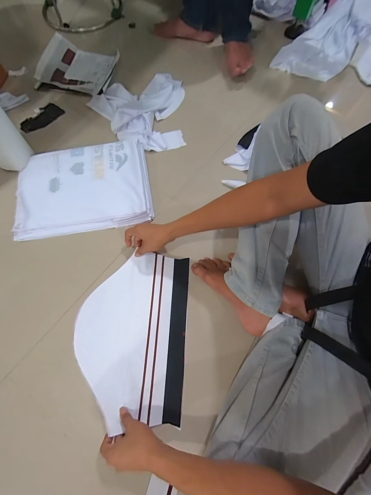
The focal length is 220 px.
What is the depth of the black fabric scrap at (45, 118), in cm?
78.8
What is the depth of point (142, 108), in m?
0.736
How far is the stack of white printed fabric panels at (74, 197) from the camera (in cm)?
66.4
